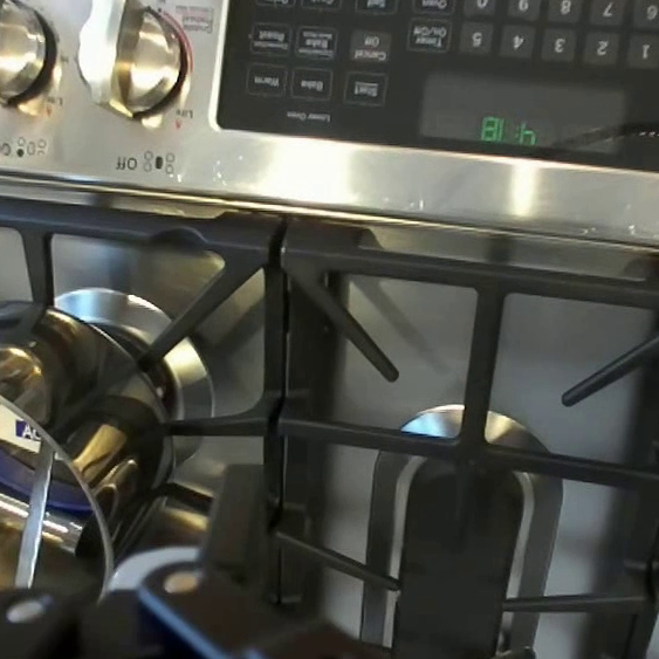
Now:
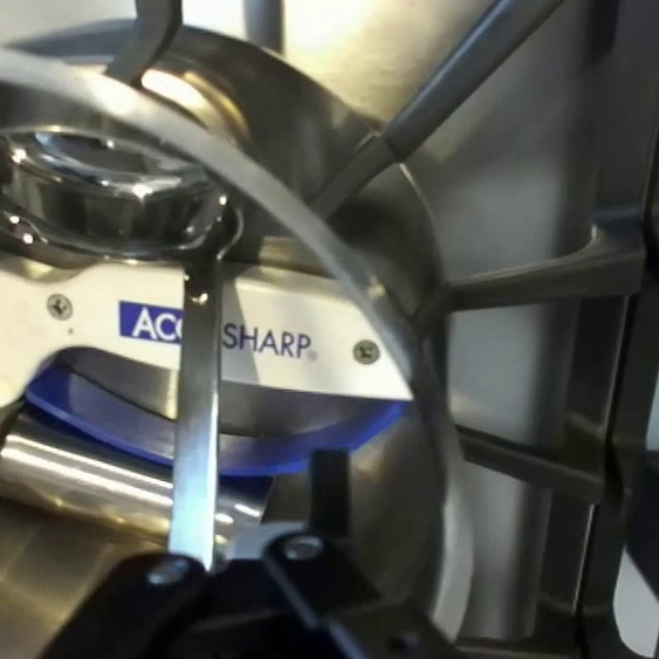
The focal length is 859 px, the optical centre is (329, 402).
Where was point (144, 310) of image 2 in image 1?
[27, 425]
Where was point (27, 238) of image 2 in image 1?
out of view
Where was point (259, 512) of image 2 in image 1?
[80, 527]
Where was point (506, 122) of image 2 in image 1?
[248, 327]
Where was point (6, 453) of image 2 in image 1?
out of view
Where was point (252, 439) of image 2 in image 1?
[81, 491]
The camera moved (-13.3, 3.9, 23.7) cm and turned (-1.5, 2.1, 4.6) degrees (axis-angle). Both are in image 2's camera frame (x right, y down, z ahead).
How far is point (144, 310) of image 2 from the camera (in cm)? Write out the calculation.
Same point in image 1: (27, 425)
Lens distortion: small
Corrected for the turn = (27, 425) rotated by (1.5, -2.1, -4.6) degrees = (-7, 428)
Disparity in x = -7 − 144 = -151 px
Pixels from centre = -7 − 329 = -336 px
Depth = (focal length × move right − pixels from centre × move ahead) ÷ disparity = (859 × (-13.3) − (-336) × 23.7) ÷ (-151) = (-11424.7 − (-7963.2)) ÷ (-151) = -3461.5 ÷ (-151) = 22.9 cm
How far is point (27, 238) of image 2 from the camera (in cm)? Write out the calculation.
Same point in image 1: out of view, so can't triangulate
Depth by eye ≈ 22.0 cm
